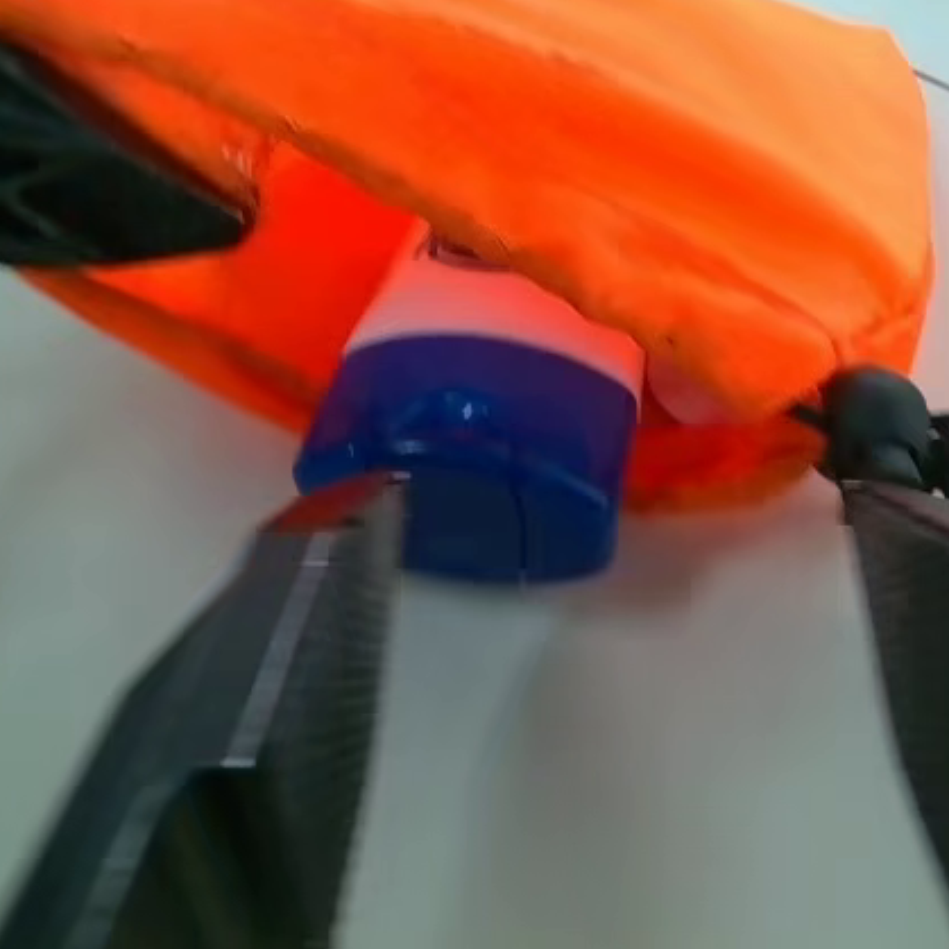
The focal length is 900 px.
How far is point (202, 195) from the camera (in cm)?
11.6
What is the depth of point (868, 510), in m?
0.096
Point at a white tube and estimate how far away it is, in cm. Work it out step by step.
Pixel: (474, 442)
Edges: (339, 364), (621, 494)
Span in the image = sqrt((621 - 339)^2 + (494 - 364)^2) = 311 px
Real span: about 4.5 cm
Distance = focal length * real span / span in the image = 900 * 4.5 / 311 = 13.0 cm
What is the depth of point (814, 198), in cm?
12.7
